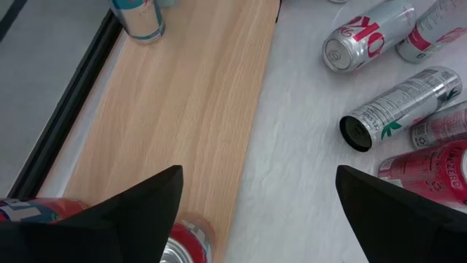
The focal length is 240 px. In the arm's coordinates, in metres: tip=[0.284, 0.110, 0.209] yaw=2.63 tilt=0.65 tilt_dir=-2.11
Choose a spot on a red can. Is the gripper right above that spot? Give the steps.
Red can: pixel (182, 245)
Where the gripper would land: (241, 195)
Gap right in the picture: about -0.043 m
Gap up in the picture: about -0.037 m
Picture right, in the arm's axes = (cos(yaw), sin(yaw)) = (cos(2.63), sin(2.63)) = (-0.872, 0.490)
Picture up, in the arm's axes = (-sin(yaw), cos(yaw)) = (-0.490, -0.872)
Move = gap right * picture right + gap up * picture up = -0.043 * (-0.872, 0.490) + (-0.037) * (-0.490, -0.872) = (0.056, 0.011) m
New position = tip + move = (0.284, 0.110) + (0.056, 0.011) = (0.340, 0.121) m
Distance to move = sqrt(0.056^2 + 0.011^2) = 0.057 m
Lined up (within 0.02 m)? 0.057 >= 0.02, so no
